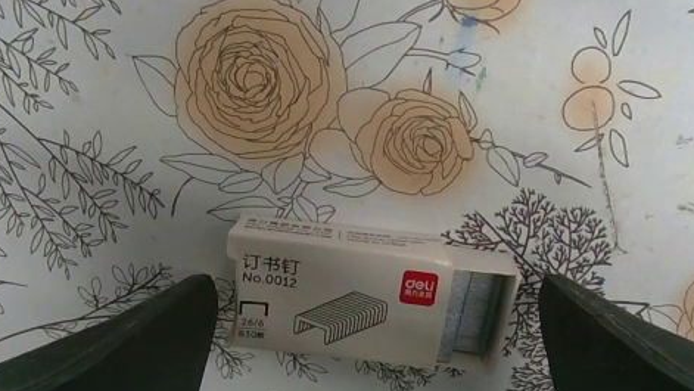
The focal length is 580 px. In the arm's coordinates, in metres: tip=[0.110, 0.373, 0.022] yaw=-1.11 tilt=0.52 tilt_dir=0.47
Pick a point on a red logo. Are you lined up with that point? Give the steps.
Red logo: pixel (419, 286)
Where the gripper would land: (376, 290)
Error right in the image ≈ 0.010 m
Error up in the image ≈ 0.005 m
Image right, in the arm's axes = (cos(yaw), sin(yaw)) = (cos(-1.11), sin(-1.11)) = (0.445, -0.896)
Image up, in the arm's axes = (-sin(yaw), cos(yaw)) = (0.896, 0.445)
Move = error right * image right + error up * image up = 0.010 * (0.445, -0.896) + 0.005 * (0.896, 0.445) = (0.009, -0.007) m
Target = tip + move = (0.110, 0.373) + (0.009, -0.007) = (0.119, 0.366) m
Length of the move = sqrt(0.009^2 + (-0.007)^2) = 0.011 m
Lined up (within 0.02 m)? 0.011 < 0.02, so yes
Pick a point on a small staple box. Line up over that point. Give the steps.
Small staple box: pixel (324, 289)
Where the gripper would land: (376, 290)
Error right in the image ≈ -0.013 m
Error up in the image ≈ 0.004 m
Image right, in the arm's axes = (cos(yaw), sin(yaw)) = (cos(-1.11), sin(-1.11)) = (0.445, -0.896)
Image up, in the arm's axes = (-sin(yaw), cos(yaw)) = (0.896, 0.445)
Move = error right * image right + error up * image up = -0.013 * (0.445, -0.896) + 0.004 * (0.896, 0.445) = (-0.002, 0.013) m
Target = tip + move = (0.110, 0.373) + (-0.002, 0.013) = (0.108, 0.386) m
Length of the move = sqrt((-0.002)^2 + 0.013^2) = 0.013 m
Lined up already (within 0.02 m)? 0.013 < 0.02, so yes
